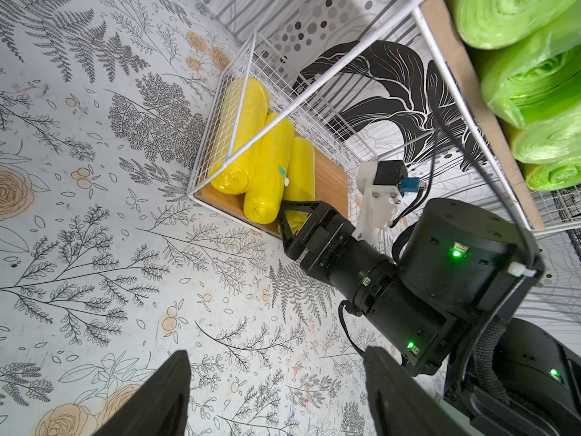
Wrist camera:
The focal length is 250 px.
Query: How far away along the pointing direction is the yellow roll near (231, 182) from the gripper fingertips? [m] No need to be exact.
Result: The yellow roll near (231, 182) is 0.20 m ahead.
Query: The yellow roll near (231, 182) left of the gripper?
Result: yep
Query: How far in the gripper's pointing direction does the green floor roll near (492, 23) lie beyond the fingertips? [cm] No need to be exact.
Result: About 7 cm along the axis.
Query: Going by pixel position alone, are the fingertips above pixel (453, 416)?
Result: Yep.
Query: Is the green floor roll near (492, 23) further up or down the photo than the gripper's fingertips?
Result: The green floor roll near (492, 23) is further up in the photo.
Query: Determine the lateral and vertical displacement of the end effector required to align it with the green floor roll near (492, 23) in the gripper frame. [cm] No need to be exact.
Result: Move 9 cm right and 11 cm up.
